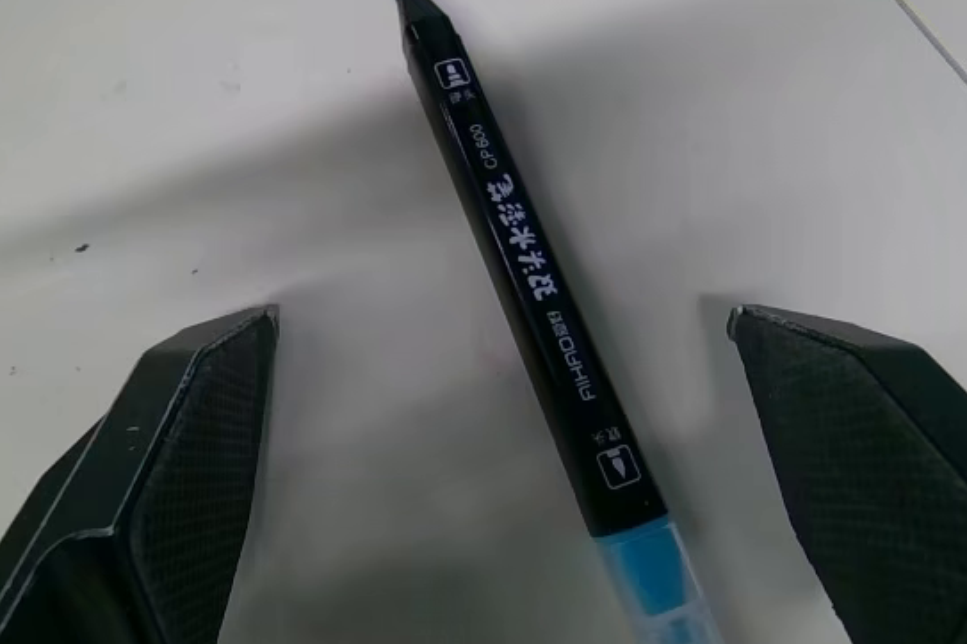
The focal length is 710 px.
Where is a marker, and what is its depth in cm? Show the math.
Location: (528, 257)
Opposite edges: (521, 358), (587, 330)
Size in the image = √((587 − 521)² + (358 − 330)²) = 72 px
Actual size ≈ 1.1 cm
Depth = focal length × actual size / size in the image = 710 × 1.1 / 72 = 10.8 cm
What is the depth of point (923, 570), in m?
0.063
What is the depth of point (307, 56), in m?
0.129
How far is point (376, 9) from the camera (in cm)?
13.4
